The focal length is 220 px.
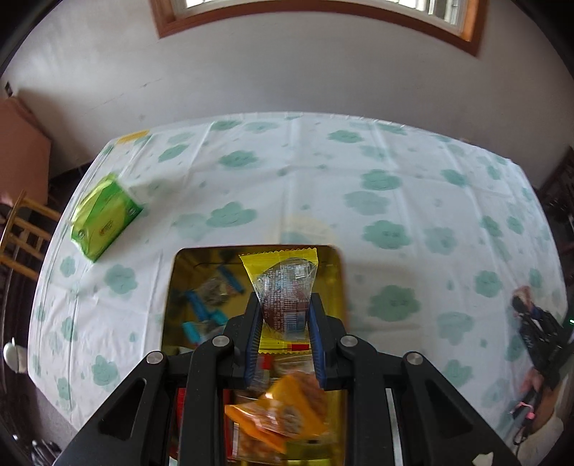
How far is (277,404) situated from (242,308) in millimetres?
115

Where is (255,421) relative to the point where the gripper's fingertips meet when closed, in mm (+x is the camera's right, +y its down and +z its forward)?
(-25, 114, 9)

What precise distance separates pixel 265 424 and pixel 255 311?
0.124 m

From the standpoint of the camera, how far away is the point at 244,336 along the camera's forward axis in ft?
0.257

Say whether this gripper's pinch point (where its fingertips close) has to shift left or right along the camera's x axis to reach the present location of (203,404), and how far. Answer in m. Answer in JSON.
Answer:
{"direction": "left", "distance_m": 0.022}

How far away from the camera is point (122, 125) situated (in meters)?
1.017

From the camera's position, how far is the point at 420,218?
0.284 meters

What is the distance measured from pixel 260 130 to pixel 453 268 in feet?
1.350

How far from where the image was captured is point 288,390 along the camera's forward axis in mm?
170

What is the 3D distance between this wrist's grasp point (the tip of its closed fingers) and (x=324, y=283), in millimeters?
126

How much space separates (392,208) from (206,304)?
10.92 inches

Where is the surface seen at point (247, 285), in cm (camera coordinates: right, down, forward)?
(-4.4, 4.9, 25.0)

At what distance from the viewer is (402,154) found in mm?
350

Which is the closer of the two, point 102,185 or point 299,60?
point 102,185

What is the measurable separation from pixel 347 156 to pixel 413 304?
25.5 centimetres

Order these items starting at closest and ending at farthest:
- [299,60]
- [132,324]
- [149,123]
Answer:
[132,324] → [299,60] → [149,123]

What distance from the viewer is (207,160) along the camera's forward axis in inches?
14.08

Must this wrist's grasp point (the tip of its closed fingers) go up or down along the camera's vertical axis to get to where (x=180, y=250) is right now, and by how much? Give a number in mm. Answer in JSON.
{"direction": "up", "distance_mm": 27}

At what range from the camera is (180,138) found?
403 mm

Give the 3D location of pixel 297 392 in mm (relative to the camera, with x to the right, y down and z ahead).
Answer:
(11, 137, 170)

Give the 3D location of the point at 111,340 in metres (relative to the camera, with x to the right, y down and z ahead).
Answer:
(-0.246, 0.138, 0.218)

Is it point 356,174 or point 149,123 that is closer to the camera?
point 356,174

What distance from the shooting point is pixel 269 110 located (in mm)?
1011

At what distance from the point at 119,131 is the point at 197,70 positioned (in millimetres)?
755

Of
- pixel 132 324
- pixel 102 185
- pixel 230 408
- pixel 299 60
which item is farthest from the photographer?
pixel 299 60

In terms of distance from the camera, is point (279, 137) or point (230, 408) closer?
point (230, 408)

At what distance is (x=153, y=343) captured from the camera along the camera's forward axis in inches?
8.66
